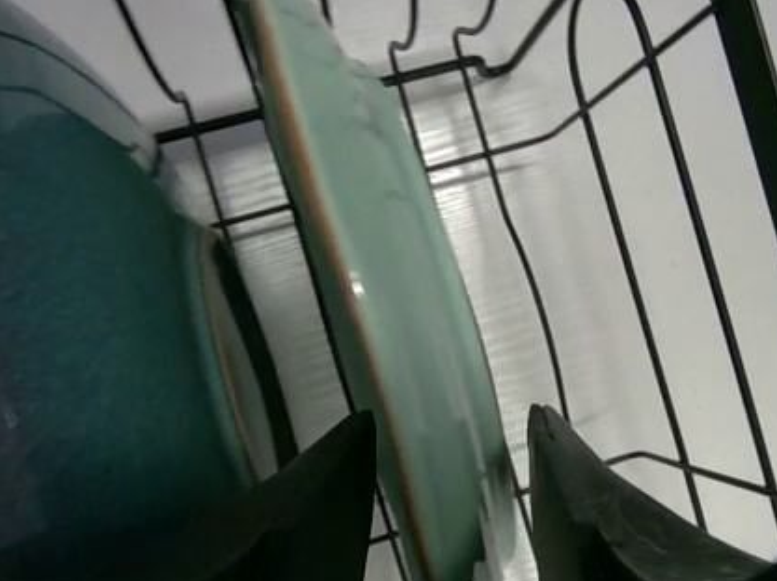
gripper has to go right for the point @ (28, 306)? Write 1 for yes and 0 for no.
0

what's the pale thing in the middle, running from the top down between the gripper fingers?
a light green dish with a brown rim

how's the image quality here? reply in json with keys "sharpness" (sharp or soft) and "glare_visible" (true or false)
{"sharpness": "soft", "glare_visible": true}

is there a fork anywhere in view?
no, there's no fork to be seen.

Camera-to-point @ (28, 306) range?
10.3cm.

